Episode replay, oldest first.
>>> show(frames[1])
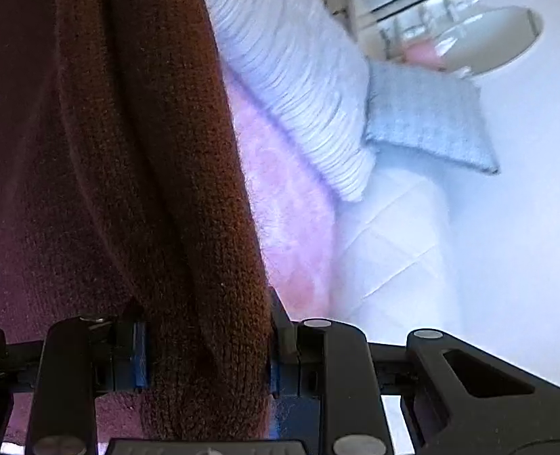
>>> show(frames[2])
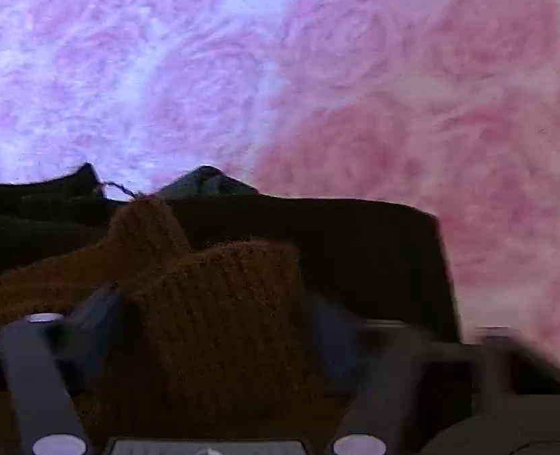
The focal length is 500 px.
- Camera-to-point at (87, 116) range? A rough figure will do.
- 0.4 metres
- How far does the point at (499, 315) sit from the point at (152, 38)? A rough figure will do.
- 0.4 metres
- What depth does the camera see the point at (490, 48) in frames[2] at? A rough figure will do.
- 0.3 metres
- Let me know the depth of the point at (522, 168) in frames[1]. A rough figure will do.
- 2.0 metres
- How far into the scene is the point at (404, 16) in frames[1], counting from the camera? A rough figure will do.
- 1.9 metres
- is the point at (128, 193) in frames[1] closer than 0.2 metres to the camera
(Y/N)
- Y
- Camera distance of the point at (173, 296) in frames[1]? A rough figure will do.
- 0.1 metres
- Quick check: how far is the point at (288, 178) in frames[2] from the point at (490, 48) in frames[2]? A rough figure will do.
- 0.2 metres
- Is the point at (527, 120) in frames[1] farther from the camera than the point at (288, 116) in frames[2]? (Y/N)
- Y
